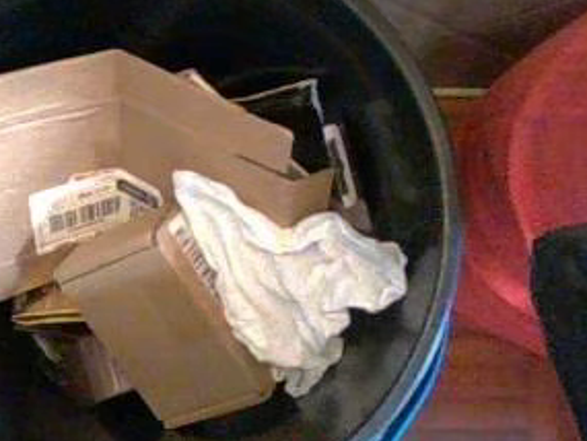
Q: Find a crumpled white tissue. Give the pixel, then the depth in inches. Answer 'can't see it' if you can't see it.
A: x=287, y=275, 19 in
Q: At which pixel can you see the black round bin, and how far away, in inches? Answer 'can't see it' if you can't see it.
A: x=400, y=139, 18 in
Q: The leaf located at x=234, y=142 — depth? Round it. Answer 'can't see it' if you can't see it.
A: can't see it
